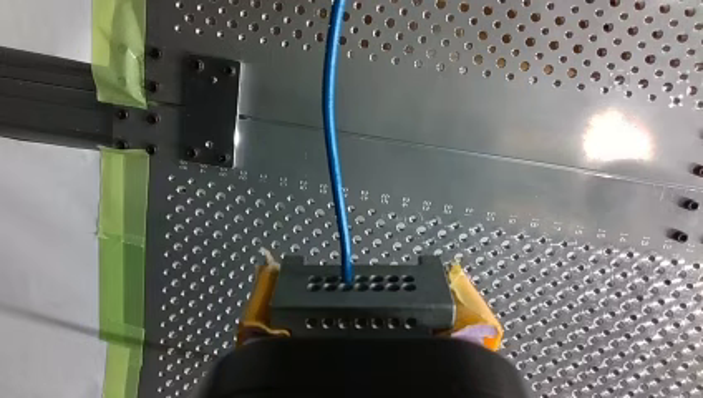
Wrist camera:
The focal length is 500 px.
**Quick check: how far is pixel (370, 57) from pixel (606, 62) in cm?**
19.9

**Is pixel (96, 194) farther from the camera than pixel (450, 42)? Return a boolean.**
True

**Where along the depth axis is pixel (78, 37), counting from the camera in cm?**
46.0

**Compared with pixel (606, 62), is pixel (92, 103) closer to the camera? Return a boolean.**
False

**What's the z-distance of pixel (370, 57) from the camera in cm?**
44.4

